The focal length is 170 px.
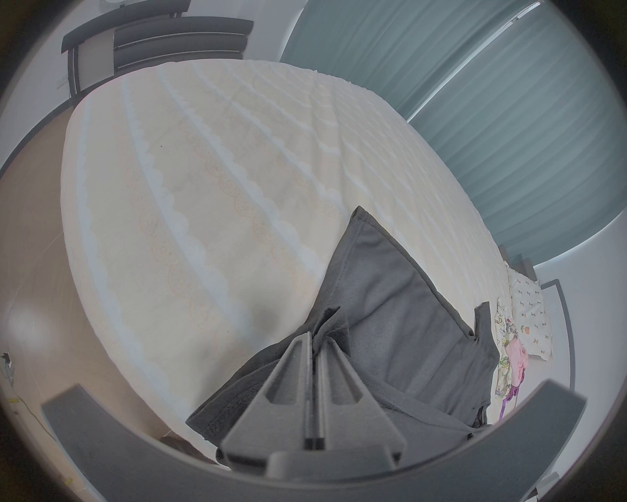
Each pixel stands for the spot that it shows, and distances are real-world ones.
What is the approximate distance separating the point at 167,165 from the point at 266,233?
126 millimetres

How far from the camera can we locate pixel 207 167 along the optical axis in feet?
0.47

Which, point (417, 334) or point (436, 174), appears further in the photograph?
point (436, 174)

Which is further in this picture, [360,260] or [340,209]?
[340,209]

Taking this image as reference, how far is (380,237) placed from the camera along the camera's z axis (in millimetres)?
200

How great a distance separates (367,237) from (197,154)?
0.21 metres

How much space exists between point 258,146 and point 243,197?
0.09 metres

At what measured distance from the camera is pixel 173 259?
105mm

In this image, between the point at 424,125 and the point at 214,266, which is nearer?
the point at 214,266

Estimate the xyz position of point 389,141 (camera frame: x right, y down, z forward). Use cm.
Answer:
(22.4, -32.3, 41.7)

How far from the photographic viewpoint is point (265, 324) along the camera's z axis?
0.12m

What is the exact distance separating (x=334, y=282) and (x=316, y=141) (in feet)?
0.73

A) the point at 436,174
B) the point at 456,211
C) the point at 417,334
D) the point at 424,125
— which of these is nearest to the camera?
the point at 417,334

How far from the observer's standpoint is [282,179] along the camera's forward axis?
0.18 meters

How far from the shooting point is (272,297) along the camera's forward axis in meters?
0.13

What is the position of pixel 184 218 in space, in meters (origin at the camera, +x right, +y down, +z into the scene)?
(-0.106, -0.027, 0.118)

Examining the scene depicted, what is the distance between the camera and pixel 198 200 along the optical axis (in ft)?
0.42

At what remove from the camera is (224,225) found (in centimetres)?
13.3

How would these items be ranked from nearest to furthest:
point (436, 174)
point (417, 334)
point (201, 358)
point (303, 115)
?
point (201, 358) < point (417, 334) < point (303, 115) < point (436, 174)

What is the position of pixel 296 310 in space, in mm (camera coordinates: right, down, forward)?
(-14, 48, 133)

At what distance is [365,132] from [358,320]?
1.402ft

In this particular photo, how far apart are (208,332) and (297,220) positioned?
0.408ft

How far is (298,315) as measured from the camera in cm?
13.2
